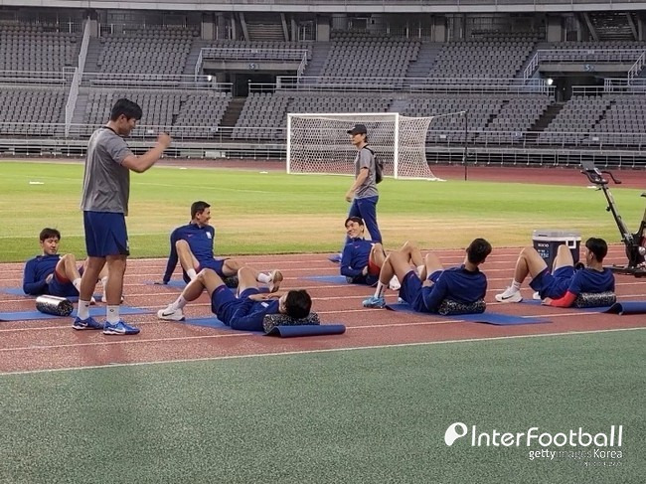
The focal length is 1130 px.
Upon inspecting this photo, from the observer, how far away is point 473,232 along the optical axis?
21.3 meters

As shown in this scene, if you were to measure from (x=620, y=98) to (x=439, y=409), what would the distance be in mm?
54643

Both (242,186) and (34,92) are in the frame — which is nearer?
(242,186)

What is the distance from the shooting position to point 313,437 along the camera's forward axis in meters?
6.22

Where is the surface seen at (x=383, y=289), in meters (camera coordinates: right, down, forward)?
(0.61, 0.49, 11.52)

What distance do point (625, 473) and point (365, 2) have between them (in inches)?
2491

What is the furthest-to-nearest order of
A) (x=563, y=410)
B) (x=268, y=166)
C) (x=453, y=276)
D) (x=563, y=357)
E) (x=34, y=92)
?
(x=34, y=92) → (x=268, y=166) → (x=453, y=276) → (x=563, y=357) → (x=563, y=410)

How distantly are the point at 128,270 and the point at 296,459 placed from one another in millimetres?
9049

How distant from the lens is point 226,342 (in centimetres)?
930

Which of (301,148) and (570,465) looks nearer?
(570,465)

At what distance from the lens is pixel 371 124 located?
56406 millimetres

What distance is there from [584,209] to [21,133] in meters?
41.6

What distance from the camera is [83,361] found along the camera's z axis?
842 centimetres

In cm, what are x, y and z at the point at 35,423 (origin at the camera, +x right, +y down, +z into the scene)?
(-165, 104, 645)

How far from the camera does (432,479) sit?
5.48 m

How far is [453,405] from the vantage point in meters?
7.00

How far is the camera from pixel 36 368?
319 inches

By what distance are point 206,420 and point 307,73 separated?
6199 cm

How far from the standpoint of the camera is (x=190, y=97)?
215ft

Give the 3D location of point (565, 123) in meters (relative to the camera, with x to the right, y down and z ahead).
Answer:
(12.33, -6.00, 57.22)

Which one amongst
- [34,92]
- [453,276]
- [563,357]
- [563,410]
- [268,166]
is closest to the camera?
[563,410]

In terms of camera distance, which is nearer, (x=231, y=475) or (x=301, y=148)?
(x=231, y=475)

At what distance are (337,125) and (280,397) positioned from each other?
158 ft
